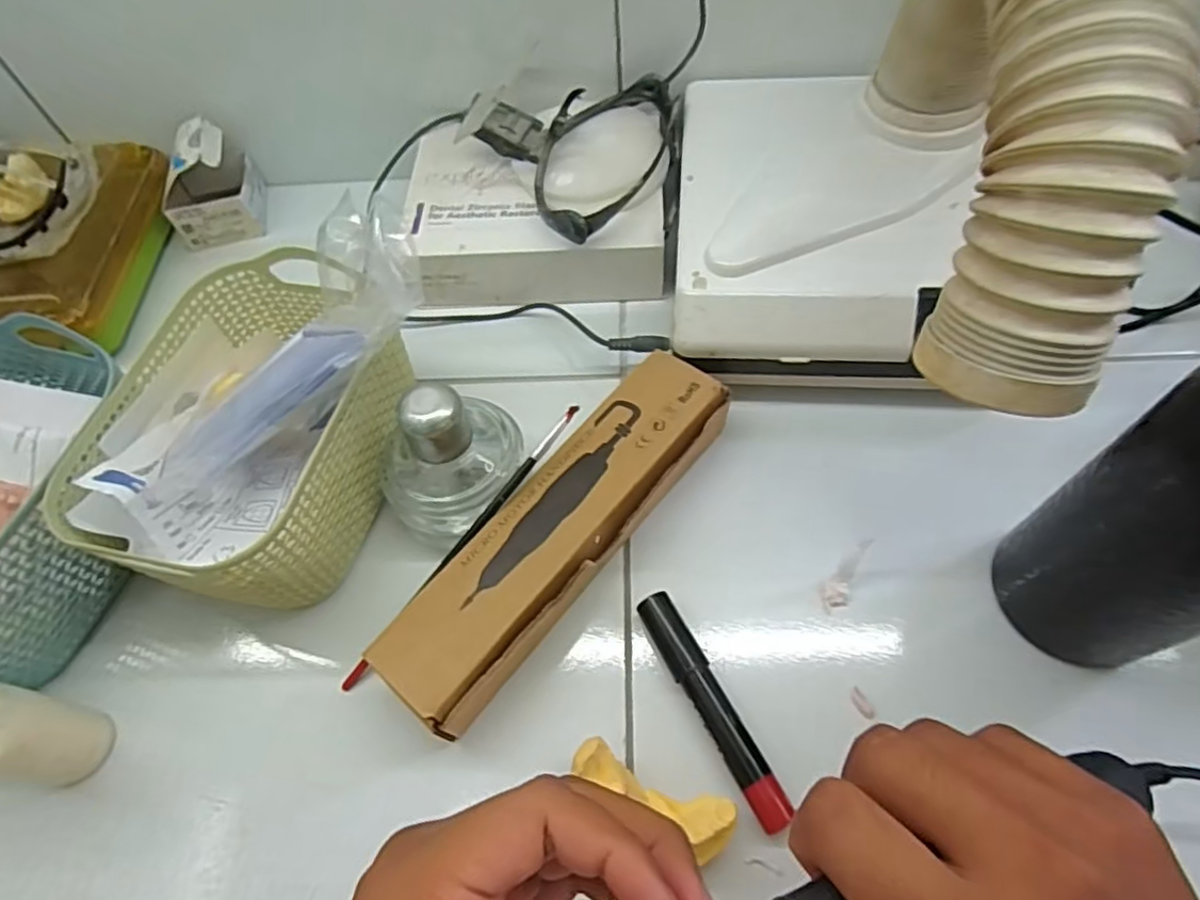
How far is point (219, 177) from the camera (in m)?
0.45
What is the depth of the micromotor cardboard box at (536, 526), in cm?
33.4
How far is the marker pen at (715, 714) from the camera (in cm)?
29.9
